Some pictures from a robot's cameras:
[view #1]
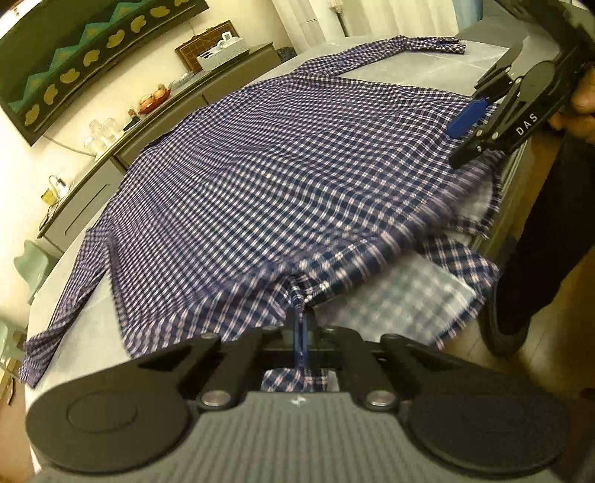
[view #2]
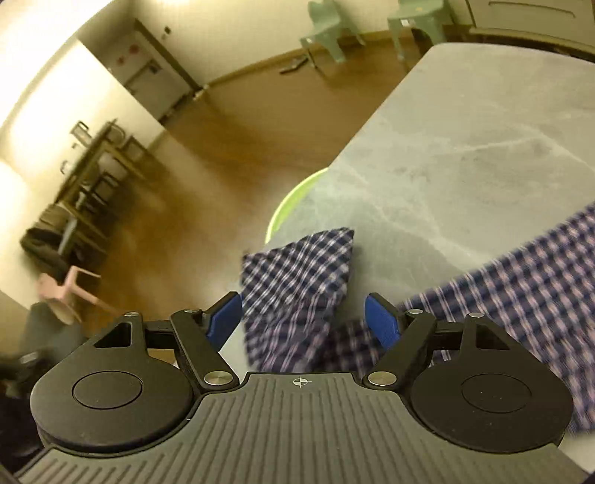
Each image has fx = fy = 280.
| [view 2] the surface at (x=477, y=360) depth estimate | 0.06 metres |
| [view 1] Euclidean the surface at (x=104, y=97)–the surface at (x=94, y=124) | 0.19 metres |
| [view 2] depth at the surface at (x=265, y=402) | 0.05 metres |
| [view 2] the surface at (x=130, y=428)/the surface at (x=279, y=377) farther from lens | the surface at (x=279, y=377) |
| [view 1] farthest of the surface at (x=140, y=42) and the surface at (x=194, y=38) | the surface at (x=194, y=38) |
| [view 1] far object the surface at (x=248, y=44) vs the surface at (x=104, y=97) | the surface at (x=248, y=44) |
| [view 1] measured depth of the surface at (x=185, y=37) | 1.36 metres |
